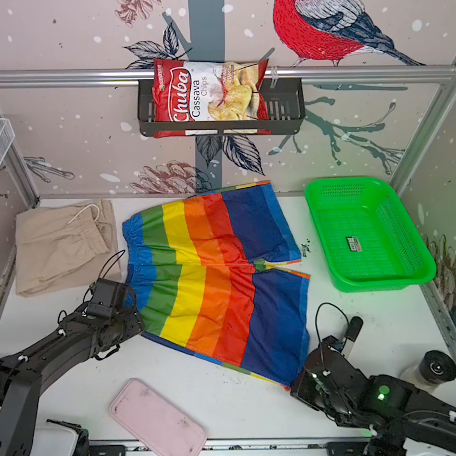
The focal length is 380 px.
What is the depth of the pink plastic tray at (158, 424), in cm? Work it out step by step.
Edges: (116, 393), (199, 455)
True span ≈ 21.1 cm
Apparent span = √((199 − 116)² + (455 − 393)²) = 104 px
Distance = focal length × true span ÷ apparent span = 380 × 21.1 ÷ 104 = 77.1 cm
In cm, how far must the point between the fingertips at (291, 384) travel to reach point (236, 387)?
12.4
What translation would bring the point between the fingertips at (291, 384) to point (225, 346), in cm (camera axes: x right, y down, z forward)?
-14.2, -6.6, 5.9
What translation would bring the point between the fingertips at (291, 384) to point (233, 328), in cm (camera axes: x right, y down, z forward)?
-12.1, -9.8, 9.5
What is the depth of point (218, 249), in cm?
106.2
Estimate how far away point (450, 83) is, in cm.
96.9
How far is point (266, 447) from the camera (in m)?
0.775
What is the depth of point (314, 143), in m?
1.163
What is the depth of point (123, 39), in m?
0.923
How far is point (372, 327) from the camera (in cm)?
93.6
